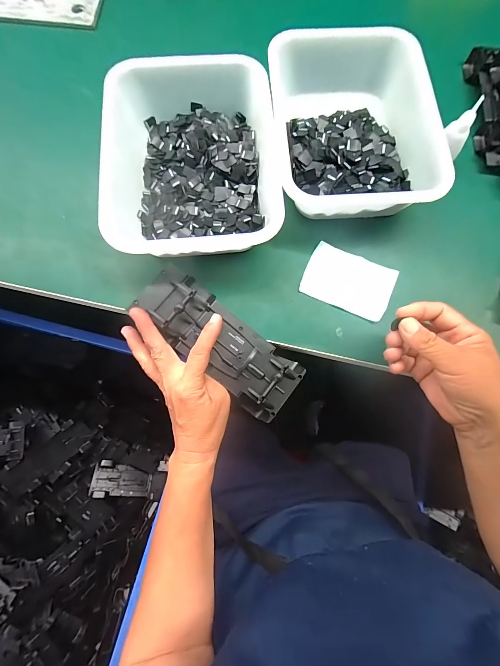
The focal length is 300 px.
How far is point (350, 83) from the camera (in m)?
0.33
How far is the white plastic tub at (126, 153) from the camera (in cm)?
34.7
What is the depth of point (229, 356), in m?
0.31
